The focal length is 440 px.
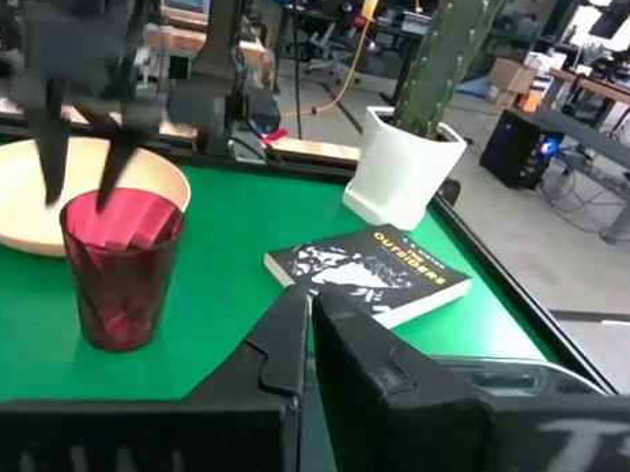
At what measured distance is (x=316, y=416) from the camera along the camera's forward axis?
0.326 meters

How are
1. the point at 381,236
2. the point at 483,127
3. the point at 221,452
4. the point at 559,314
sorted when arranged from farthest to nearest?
the point at 483,127 → the point at 559,314 → the point at 381,236 → the point at 221,452

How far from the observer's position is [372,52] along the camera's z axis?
404.1cm

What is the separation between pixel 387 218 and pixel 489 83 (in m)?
5.358

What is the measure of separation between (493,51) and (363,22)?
2.332 metres

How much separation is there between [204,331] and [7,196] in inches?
11.16

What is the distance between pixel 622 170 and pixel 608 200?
0.298m

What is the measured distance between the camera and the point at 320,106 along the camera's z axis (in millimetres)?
3574

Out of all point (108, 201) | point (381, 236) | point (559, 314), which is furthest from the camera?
point (559, 314)

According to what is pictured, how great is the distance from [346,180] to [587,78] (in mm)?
3264

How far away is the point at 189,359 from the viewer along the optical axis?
0.358 metres

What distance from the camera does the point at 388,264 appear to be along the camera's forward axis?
1.702 ft

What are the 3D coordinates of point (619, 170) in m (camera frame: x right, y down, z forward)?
(2.170, -0.468, 3.347)

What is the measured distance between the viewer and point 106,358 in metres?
0.337

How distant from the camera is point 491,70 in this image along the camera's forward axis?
5295 millimetres

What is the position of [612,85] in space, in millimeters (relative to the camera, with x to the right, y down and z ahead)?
(2015, -1027, 3173)

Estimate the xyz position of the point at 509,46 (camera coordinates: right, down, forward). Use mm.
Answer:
(2141, -2097, 5083)

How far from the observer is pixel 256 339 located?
7.6 centimetres

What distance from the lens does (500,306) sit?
1.747ft

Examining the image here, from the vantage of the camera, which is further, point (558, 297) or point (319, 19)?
point (319, 19)

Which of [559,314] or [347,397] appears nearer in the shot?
[347,397]

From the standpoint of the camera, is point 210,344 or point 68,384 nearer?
point 68,384

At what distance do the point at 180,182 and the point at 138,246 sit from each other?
0.204 meters
